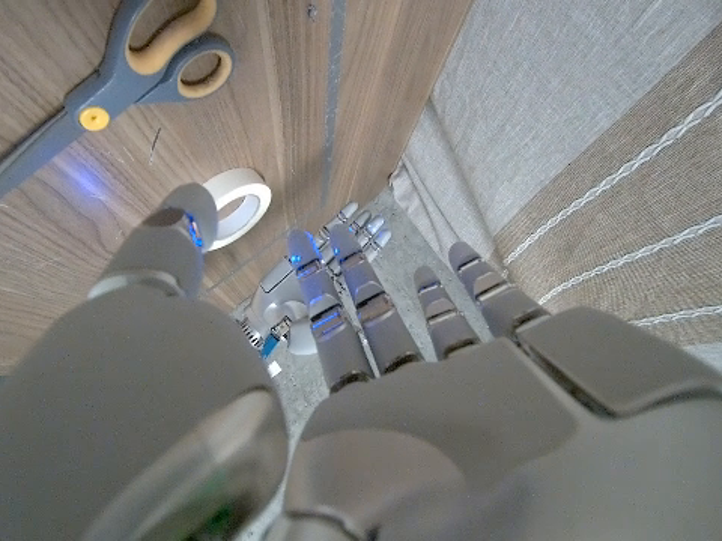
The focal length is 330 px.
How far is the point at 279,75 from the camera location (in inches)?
12.62

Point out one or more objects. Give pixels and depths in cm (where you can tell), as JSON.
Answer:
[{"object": "tape roll", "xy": [236, 203]}, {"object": "scissors", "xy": [107, 87], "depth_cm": 20.7}]

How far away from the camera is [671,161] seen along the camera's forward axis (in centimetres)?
40.2

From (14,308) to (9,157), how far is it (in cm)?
17.6

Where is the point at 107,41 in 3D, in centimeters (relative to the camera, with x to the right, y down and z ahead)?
(-14.8, -12.3, 19.9)

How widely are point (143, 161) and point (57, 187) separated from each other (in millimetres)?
61

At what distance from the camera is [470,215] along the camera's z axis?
758 mm

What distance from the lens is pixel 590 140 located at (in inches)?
18.15

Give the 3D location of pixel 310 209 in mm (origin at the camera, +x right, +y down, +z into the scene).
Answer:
(-99, -110, 662)

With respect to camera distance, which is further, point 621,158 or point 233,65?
point 621,158

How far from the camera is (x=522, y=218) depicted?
0.633 meters

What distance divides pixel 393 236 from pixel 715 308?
643mm

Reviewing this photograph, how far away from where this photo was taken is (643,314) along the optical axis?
551mm

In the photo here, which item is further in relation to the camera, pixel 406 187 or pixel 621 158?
pixel 406 187

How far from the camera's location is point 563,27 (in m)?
0.413

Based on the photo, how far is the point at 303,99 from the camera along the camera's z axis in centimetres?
37.6

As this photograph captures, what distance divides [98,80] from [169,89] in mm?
41

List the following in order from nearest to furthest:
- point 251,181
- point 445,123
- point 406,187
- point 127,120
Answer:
point 127,120, point 251,181, point 445,123, point 406,187
